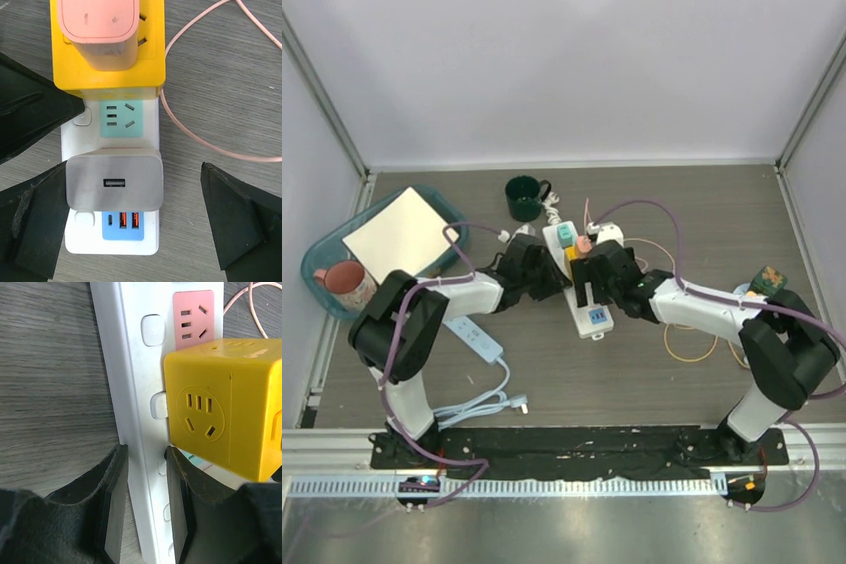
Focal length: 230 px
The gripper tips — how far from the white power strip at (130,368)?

Around 5.5 cm.

